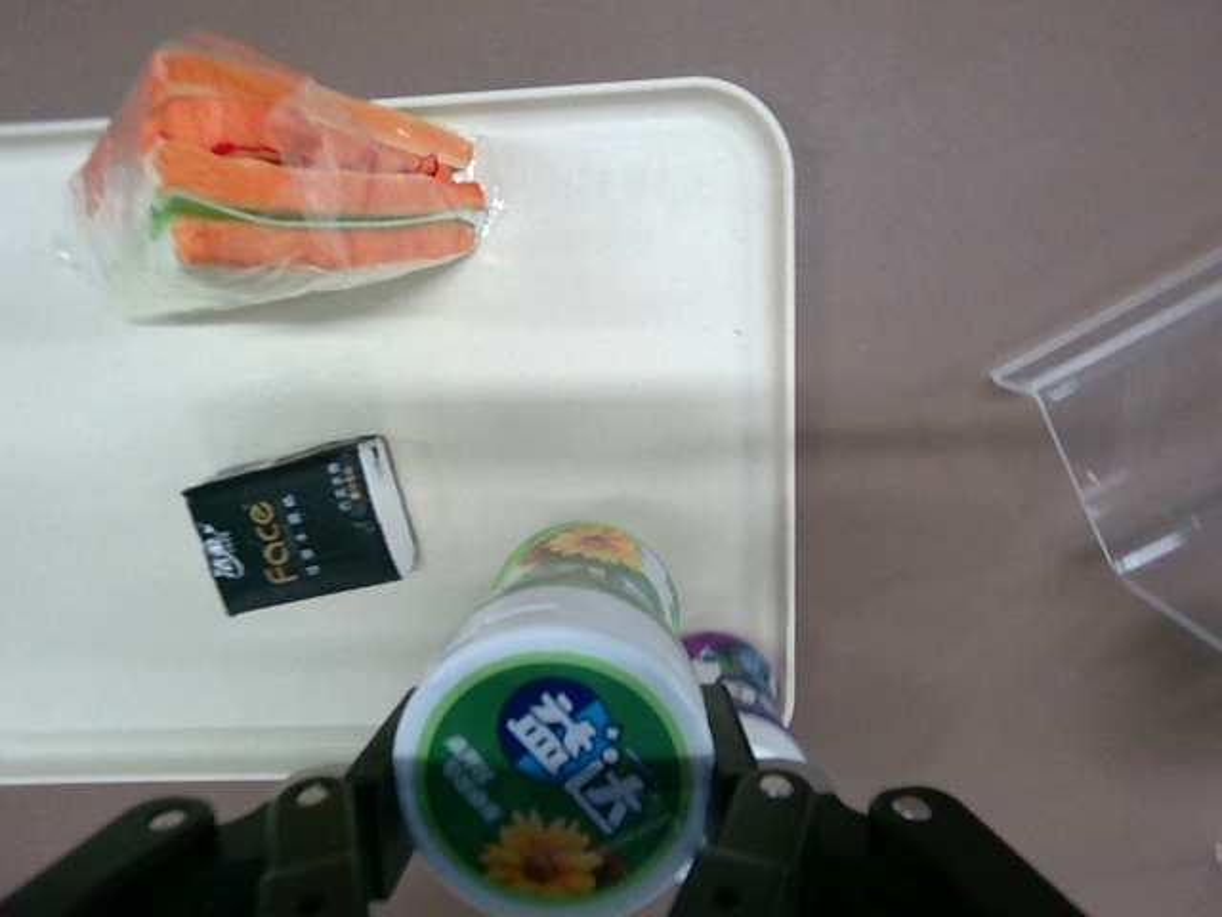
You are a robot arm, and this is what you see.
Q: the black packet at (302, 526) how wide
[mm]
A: Around 53 mm across.
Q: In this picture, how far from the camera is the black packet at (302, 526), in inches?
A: Around 10.6 in.
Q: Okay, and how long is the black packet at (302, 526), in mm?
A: Around 74 mm, longest side.
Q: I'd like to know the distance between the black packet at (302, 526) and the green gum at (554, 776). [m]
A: approx 0.185 m
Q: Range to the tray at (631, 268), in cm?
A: Roughly 27.3 cm.
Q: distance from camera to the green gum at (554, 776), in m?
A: The green gum at (554, 776) sits about 0.120 m away.
